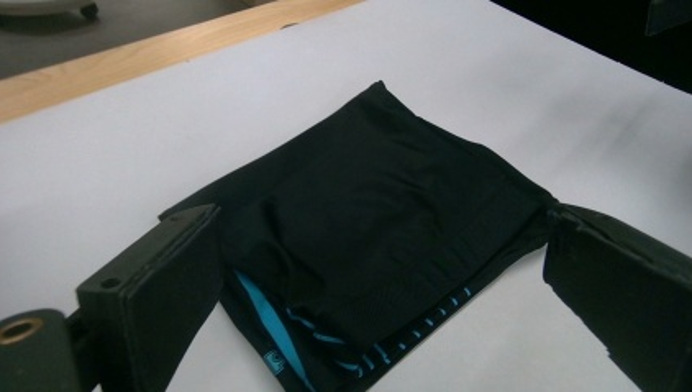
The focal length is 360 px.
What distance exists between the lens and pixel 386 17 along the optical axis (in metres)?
0.435

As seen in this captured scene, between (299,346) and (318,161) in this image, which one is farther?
(318,161)

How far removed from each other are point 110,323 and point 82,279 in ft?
0.614

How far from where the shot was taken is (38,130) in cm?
27.2

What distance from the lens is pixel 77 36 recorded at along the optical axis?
1386 millimetres

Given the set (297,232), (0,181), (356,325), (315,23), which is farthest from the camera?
(315,23)

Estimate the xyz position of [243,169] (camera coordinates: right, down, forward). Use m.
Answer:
(-0.072, -0.018, 0.250)

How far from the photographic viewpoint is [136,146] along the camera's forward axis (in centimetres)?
27.0

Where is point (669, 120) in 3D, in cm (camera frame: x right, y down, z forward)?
(32.5, -7.6, 35.4)

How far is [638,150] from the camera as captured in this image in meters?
0.323

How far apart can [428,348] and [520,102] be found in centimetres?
26.7

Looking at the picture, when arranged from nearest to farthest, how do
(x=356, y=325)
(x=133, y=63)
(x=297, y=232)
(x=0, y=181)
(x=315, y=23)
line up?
(x=356, y=325) < (x=297, y=232) < (x=0, y=181) < (x=133, y=63) < (x=315, y=23)

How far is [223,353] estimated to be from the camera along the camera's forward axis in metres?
0.186

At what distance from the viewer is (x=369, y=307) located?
18.1cm

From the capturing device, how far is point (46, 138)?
26.7cm

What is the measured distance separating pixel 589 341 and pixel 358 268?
0.144m

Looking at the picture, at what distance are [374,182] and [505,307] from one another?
0.371ft

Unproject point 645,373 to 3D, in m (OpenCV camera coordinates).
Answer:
(0.056, 0.033, 0.065)

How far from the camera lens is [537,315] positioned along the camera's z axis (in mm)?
215

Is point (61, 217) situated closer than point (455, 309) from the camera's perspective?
No

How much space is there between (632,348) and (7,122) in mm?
387

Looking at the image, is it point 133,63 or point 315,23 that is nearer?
point 133,63

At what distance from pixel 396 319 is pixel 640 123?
0.341 meters
